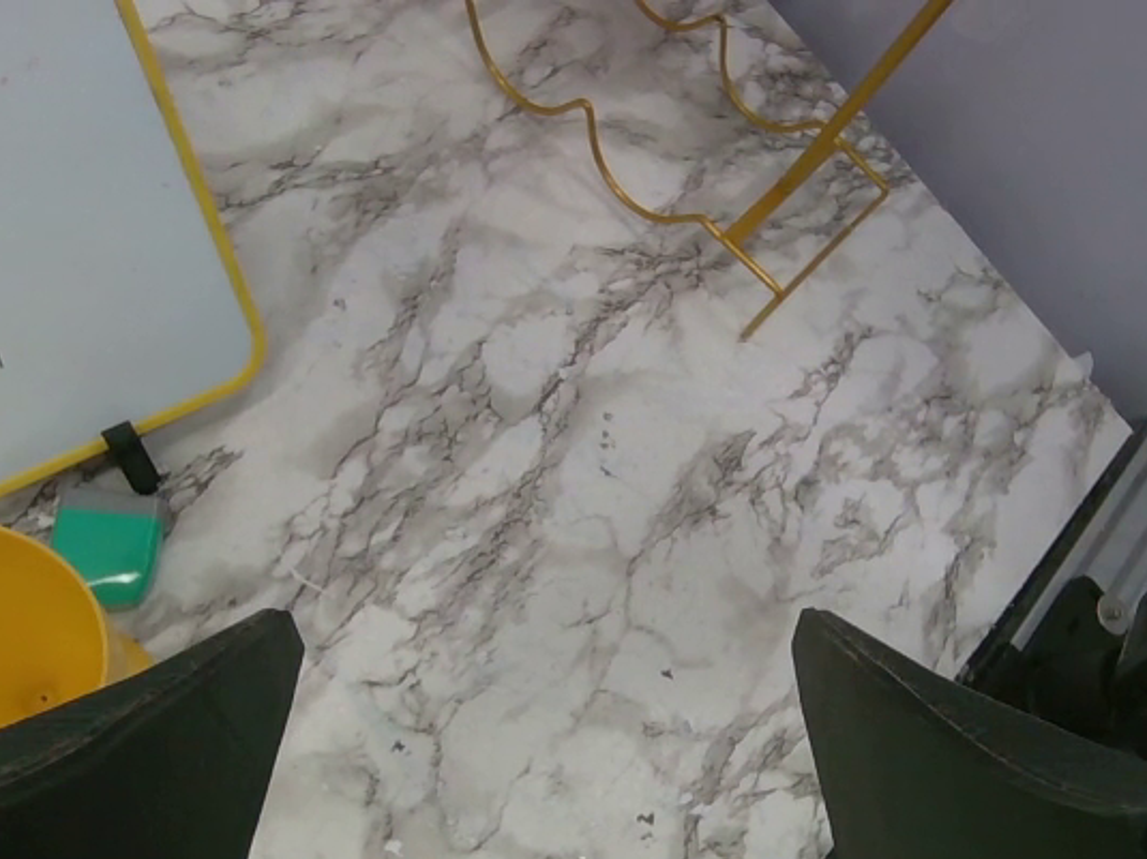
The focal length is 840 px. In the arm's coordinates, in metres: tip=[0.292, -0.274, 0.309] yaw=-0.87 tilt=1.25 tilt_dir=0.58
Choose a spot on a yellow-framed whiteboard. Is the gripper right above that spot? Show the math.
Yellow-framed whiteboard: at (73, 300)
Going straight down, the gripper lands at: (368, 759)
Gap right in the image: about -0.145 m
Gap up in the image: about 0.173 m
Image right, in the arm's axes = (cos(yaw), sin(yaw)) = (cos(-0.87), sin(-0.87)) = (0.645, -0.764)
Image up, in the arm's axes = (-sin(yaw), cos(yaw)) = (0.764, 0.645)
Move = gap right * image right + gap up * image up = -0.145 * (0.645, -0.764) + 0.173 * (0.764, 0.645) = (0.039, 0.222) m
New position = tip + move = (0.292, -0.274) + (0.039, 0.222) = (0.331, -0.052) m
Length of the move = sqrt(0.039^2 + 0.222^2) = 0.225 m
Lined up (within 0.02 m)? 0.225 >= 0.02, so no
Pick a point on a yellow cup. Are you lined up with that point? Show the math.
Yellow cup: at (3, 637)
Going straight down, the gripper lands at: (368, 759)
Gap right in the image: about -0.140 m
Gap up in the image: about 0.031 m
Image right, in the arm's axes = (cos(yaw), sin(yaw)) = (cos(-0.87), sin(-0.87)) = (0.645, -0.764)
Image up, in the arm's axes = (-sin(yaw), cos(yaw)) = (0.764, 0.645)
Move = gap right * image right + gap up * image up = -0.140 * (0.645, -0.764) + 0.031 * (0.764, 0.645) = (-0.067, 0.127) m
New position = tip + move = (0.292, -0.274) + (-0.067, 0.127) = (0.225, -0.147) m
Length of the move = sqrt((-0.067)^2 + 0.127^2) = 0.144 m
Lined up (within 0.02 m)? 0.144 >= 0.02, so no
